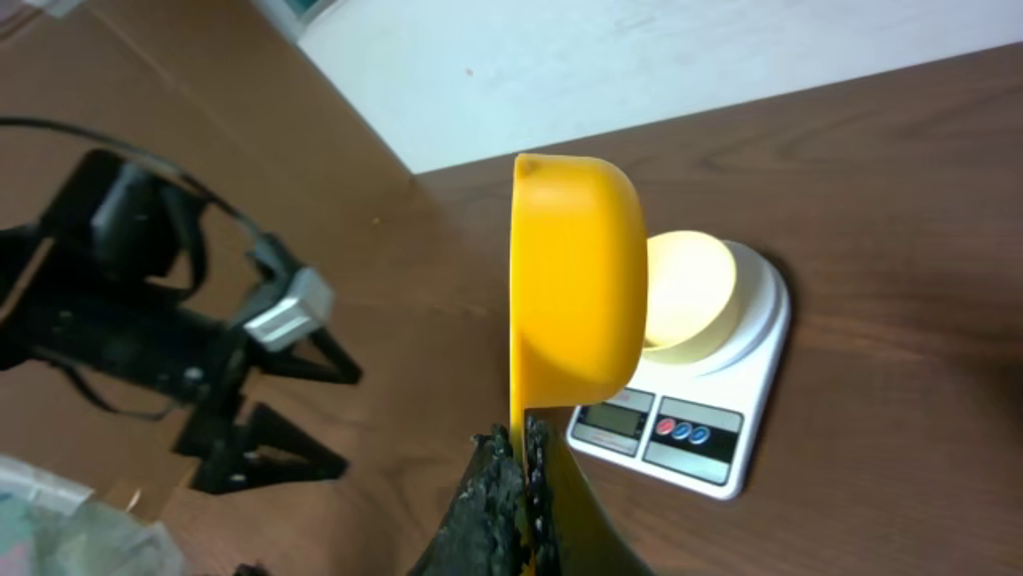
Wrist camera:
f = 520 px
The direct distance between the yellow scoop at <577, 288> and the scale at <673, 429> works out to 34.7 centimetres.
From one end to the other, the yellow scoop at <577, 288> is roughly 5.2 centimetres.
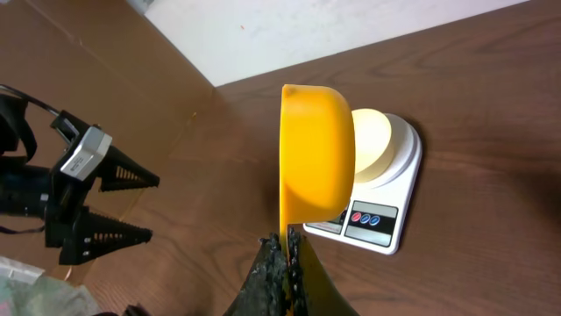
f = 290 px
The direct distance between the scale at <366, 227> and the yellow scoop at <316, 150> works out to 33.0 centimetres.
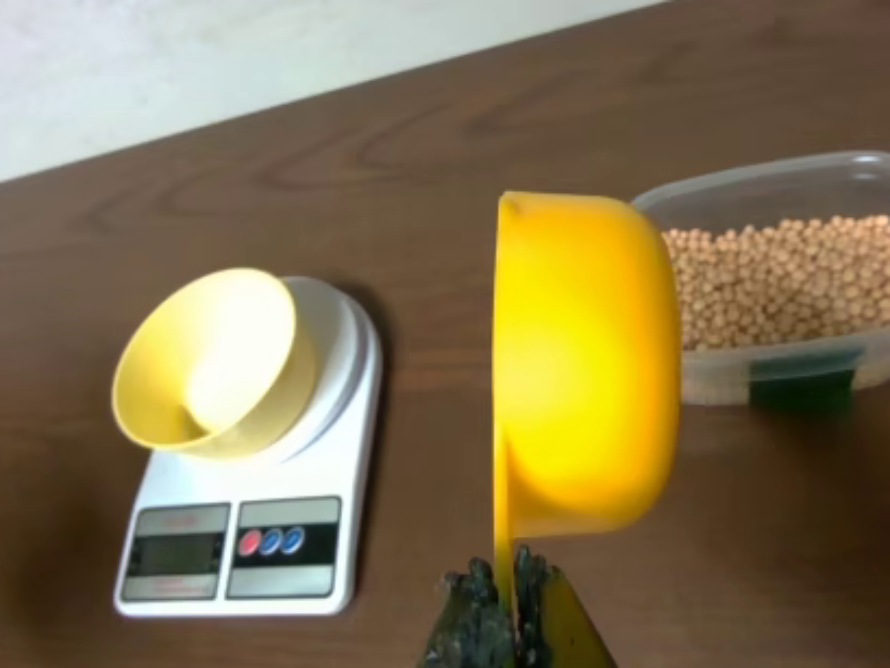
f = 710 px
The direct distance between the scale at <242, 540> and the yellow scoop at <586, 314> works out to 35.3 centimetres.
